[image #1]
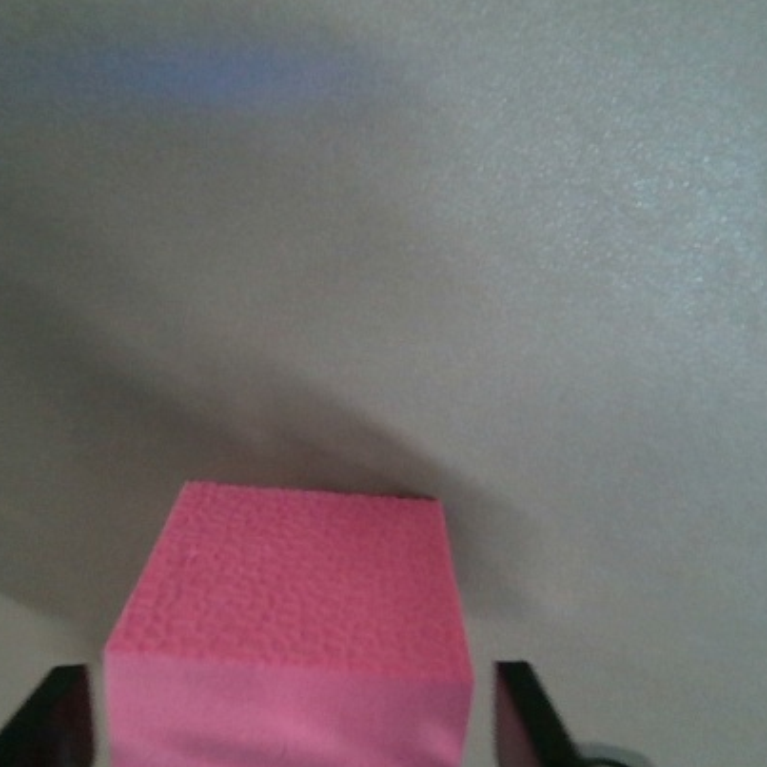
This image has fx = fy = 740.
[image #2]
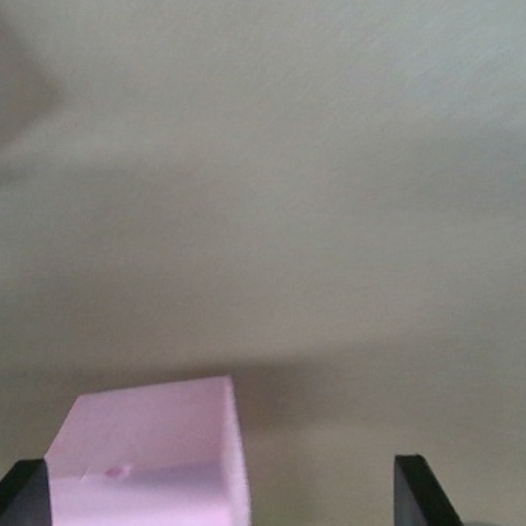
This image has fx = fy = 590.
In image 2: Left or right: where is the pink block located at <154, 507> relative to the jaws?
Left.
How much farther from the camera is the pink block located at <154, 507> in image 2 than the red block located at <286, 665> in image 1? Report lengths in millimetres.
49 mm.
